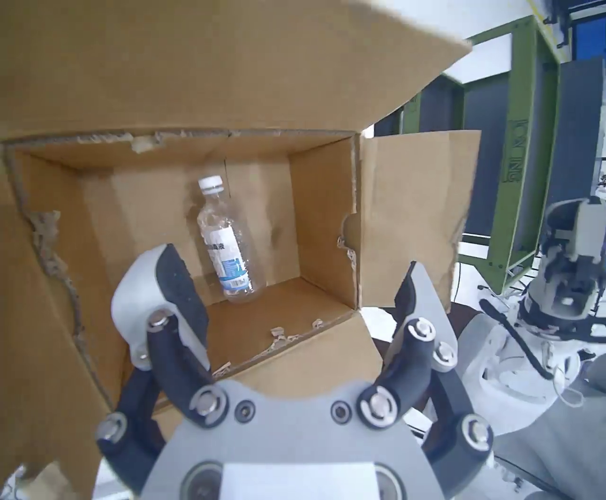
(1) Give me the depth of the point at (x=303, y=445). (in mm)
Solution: It's roughly 52 mm from the lens.
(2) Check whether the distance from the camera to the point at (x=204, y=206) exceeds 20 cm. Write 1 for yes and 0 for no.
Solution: 1
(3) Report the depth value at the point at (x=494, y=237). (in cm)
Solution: Close to 63 cm.
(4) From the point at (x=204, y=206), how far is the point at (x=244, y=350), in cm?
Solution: approx 19 cm
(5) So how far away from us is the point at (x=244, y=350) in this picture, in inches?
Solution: Maybe 10 in.
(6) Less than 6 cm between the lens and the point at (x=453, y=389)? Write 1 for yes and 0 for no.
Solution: 0
